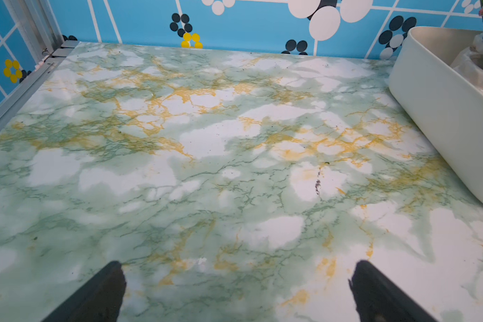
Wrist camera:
the box at 455,131 left/right of gripper:
Right.
end effector to the box at 455,131 axial:
15.7 centimeters.
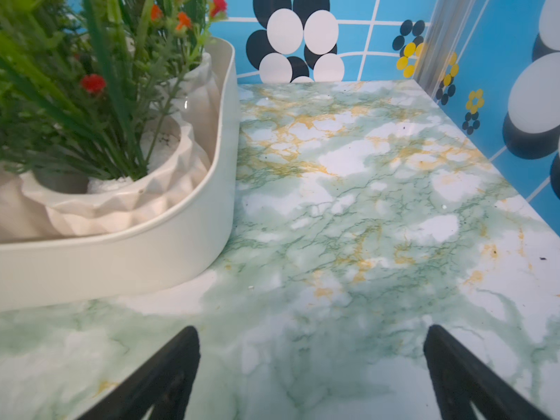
the pot at 120,203 left/right of gripper:
Left.
end effector to the pot at 120,203 axial:
3.8 centimeters.
